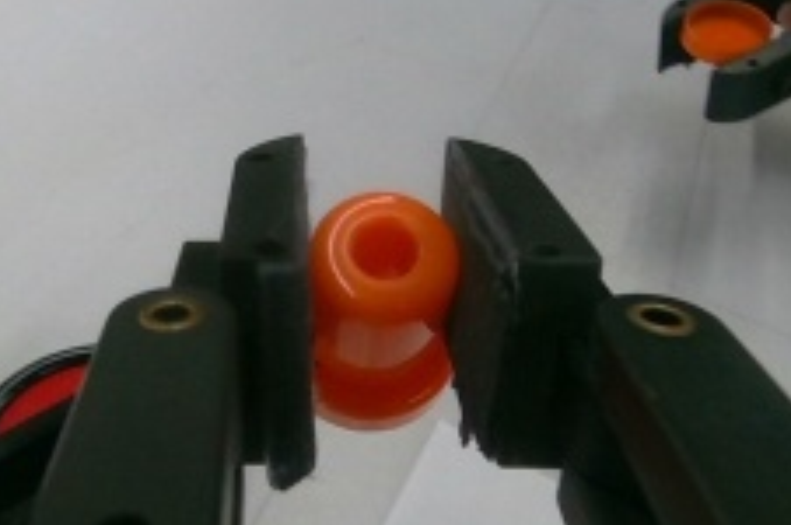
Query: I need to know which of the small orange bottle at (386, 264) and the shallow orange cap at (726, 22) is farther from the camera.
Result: The shallow orange cap.
